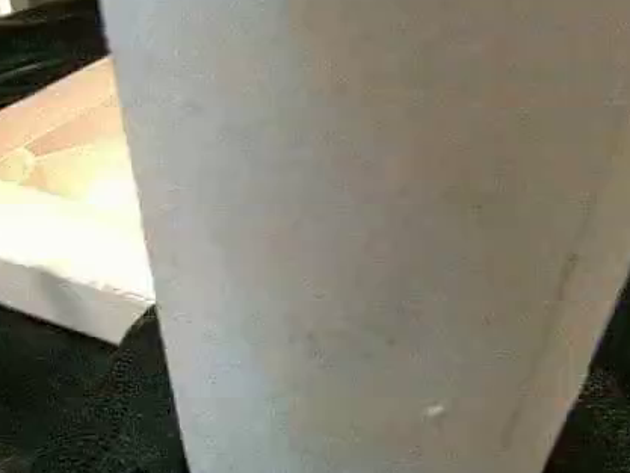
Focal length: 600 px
How far from the camera would you say the held leg at (408,236) is? (in inches) Round it. Number only.
2

Guess how far pixel (525,336) is from the lens. (in inches) Round it. Number only.
2

Camera distance of pixel (611,431)? (in inches) Round it. Number only.
3

Find the distance between pixel (366,248) and the camera. (in inches) Round it. Number only.
2

Who's farther from the camera here, pixel (52,467) or pixel (399,192)?
pixel (52,467)

Please estimate how far pixel (546,41) lies from pixel (525,336). (in inches) Round it. Number only.
1

